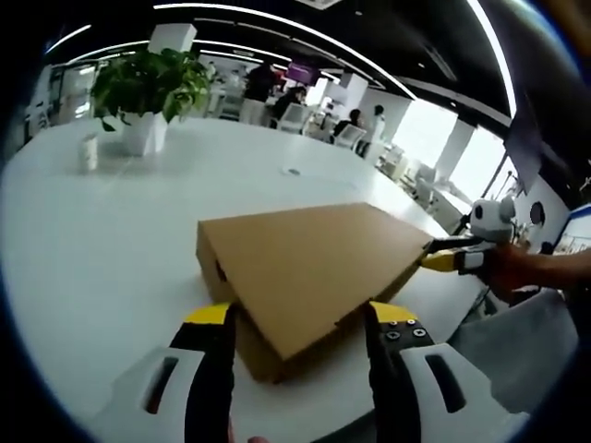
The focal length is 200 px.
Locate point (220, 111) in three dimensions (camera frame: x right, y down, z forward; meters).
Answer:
(-1.282, -1.713, 2.525)

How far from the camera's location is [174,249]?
0.786 feet

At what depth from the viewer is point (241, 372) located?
15.3 centimetres

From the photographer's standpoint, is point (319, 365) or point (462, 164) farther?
point (462, 164)

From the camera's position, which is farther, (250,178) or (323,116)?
(323,116)

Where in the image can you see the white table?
(92, 268)

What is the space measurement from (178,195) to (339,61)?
6.588 meters

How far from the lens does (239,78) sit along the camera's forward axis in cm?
478.8

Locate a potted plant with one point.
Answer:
[148,88]

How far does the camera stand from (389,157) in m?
4.526

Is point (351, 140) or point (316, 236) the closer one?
point (316, 236)

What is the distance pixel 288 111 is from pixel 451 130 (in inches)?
170.14

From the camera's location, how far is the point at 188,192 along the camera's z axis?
1.147 ft

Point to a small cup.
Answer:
(88, 152)

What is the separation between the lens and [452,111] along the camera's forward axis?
11.317ft

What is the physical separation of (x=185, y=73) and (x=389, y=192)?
897 millimetres

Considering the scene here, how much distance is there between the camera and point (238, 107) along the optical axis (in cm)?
258.6

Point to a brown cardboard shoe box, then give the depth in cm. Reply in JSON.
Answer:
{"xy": [309, 263], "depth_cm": 15.2}

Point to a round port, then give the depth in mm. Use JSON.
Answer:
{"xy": [293, 172], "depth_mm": 606}

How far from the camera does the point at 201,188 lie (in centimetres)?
37.5

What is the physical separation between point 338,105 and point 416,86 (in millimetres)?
2761

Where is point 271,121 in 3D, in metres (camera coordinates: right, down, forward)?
(-0.476, -1.518, 2.698)
